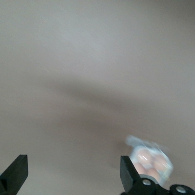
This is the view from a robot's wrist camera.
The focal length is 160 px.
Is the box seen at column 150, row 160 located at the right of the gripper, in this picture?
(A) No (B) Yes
(B) Yes
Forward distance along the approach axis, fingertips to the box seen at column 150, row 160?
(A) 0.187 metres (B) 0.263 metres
(B) 0.263 metres
